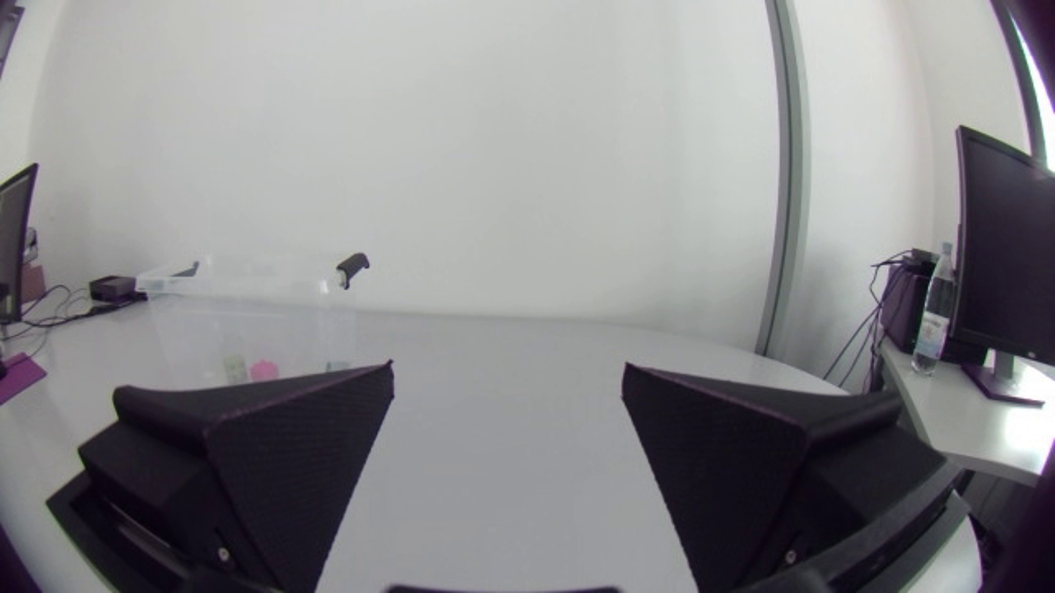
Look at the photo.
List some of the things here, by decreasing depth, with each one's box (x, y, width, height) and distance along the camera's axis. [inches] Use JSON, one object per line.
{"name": "pink object", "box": [249, 359, 30, 23], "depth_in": 13.2}
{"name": "pale green object", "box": [223, 354, 26, 31], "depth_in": 13.1}
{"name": "clear plastic bin", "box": [137, 255, 219, 134], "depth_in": 11.9}

